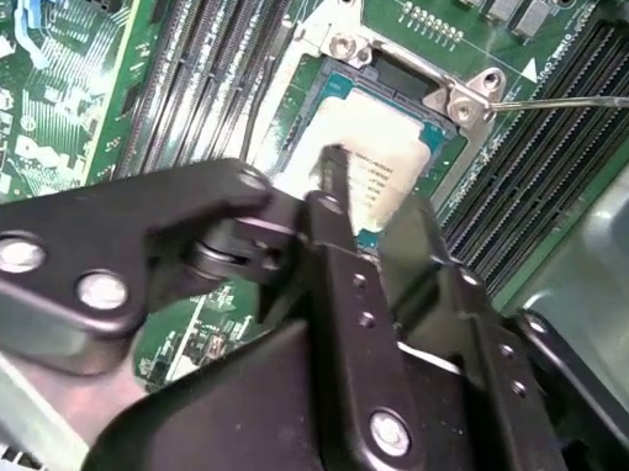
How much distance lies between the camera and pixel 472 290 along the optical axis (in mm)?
119

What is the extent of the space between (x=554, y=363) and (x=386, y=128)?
9.2cm

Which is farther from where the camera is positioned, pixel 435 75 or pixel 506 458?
pixel 435 75

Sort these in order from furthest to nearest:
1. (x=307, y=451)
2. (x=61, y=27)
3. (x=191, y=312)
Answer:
(x=191, y=312) → (x=61, y=27) → (x=307, y=451)

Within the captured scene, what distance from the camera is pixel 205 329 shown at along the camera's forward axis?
0.22 metres

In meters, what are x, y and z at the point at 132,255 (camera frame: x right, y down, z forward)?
(-0.028, 0.003, 0.076)

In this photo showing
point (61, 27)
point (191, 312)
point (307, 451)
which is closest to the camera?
point (307, 451)

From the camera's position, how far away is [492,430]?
77 millimetres

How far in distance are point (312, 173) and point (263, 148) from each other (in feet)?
0.07

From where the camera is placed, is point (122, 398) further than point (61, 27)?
No

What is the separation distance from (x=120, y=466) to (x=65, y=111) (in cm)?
15.4

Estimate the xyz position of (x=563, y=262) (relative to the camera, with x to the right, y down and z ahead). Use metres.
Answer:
(0.098, 0.010, 0.190)

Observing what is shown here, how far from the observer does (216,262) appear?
10.6 centimetres

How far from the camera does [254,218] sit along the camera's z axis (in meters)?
0.11

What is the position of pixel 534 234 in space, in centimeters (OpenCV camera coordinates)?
(8.6, 0.0, 18.8)

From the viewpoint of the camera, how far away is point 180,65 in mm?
162

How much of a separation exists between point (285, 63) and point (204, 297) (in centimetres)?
10.5

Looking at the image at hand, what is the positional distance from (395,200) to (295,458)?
0.419ft

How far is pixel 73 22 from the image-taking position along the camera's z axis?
0.16 meters

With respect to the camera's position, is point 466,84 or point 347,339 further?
point 466,84

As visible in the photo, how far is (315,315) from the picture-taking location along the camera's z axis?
0.281 feet

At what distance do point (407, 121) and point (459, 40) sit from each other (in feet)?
0.10

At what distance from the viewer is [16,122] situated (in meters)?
0.17
